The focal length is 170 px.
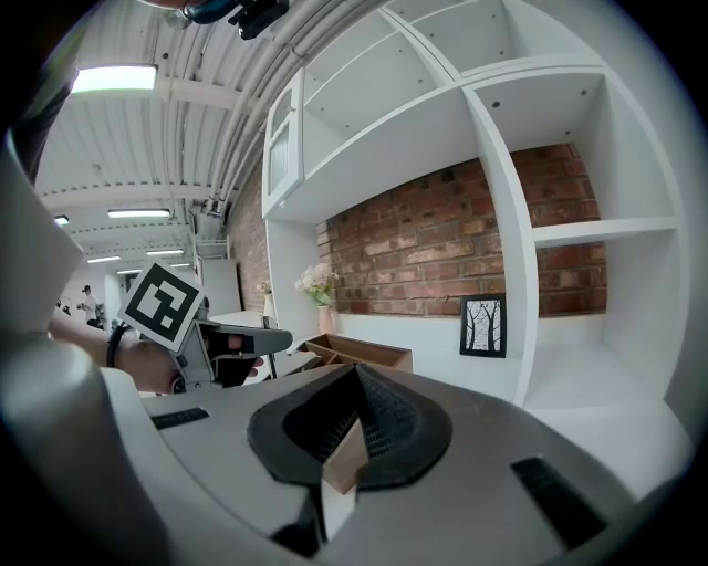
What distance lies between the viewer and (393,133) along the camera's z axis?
26.4 centimetres

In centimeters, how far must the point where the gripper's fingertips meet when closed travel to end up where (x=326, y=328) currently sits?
58.6

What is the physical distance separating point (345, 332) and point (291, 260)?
37.8 cm

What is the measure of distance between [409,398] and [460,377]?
0.458 meters

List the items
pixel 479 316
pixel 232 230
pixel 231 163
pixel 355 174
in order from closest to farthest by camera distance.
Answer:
1. pixel 479 316
2. pixel 355 174
3. pixel 231 163
4. pixel 232 230

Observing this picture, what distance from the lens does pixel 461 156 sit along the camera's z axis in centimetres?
32.6

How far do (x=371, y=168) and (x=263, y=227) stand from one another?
4.672ft

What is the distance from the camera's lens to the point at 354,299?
75.0 cm

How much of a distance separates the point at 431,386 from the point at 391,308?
1.845ft

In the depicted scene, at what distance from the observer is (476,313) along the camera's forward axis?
365 mm

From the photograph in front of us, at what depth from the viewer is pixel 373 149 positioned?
1.029 ft

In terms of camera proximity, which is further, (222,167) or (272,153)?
(222,167)

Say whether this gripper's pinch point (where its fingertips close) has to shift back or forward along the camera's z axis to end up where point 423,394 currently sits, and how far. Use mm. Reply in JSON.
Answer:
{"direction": "back", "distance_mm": 36}

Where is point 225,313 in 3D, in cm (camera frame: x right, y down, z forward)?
(-186.8, 45.4, 203.2)

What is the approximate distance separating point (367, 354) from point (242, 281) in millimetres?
2521

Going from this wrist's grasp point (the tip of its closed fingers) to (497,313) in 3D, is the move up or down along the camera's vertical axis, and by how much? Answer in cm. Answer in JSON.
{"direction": "down", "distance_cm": 2.3}

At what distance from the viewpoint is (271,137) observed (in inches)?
21.42

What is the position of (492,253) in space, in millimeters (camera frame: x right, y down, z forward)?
(385, -79, 387)

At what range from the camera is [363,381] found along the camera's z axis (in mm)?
97

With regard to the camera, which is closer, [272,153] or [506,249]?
[506,249]

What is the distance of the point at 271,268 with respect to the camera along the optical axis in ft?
1.985

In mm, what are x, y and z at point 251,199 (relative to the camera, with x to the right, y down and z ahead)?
(-1242, -991, 1704)

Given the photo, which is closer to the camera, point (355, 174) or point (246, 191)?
point (355, 174)

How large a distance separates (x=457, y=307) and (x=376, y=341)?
0.296m

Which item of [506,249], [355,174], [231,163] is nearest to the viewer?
[506,249]

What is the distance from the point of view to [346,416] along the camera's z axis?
0.092 metres

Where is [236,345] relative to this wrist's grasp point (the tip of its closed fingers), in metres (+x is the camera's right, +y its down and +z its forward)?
(-0.120, 0.015, 0.044)
